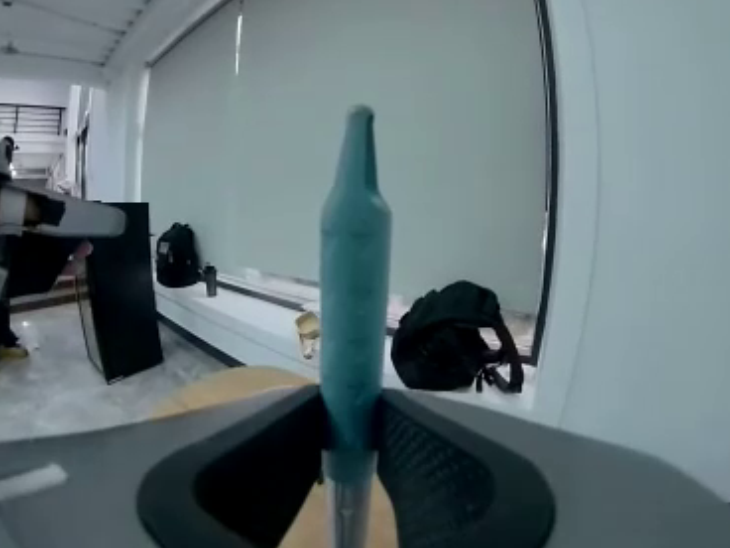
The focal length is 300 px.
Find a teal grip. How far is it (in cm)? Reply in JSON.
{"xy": [354, 217], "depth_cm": 9.5}
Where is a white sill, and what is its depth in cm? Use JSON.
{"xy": [252, 330], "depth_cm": 153.2}
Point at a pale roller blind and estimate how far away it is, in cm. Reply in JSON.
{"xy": [411, 14], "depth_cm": 106.6}
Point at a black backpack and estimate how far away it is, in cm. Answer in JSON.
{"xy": [177, 267], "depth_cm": 210.9}
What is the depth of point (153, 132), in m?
2.486
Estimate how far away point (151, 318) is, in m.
1.653
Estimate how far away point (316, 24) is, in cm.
133.2
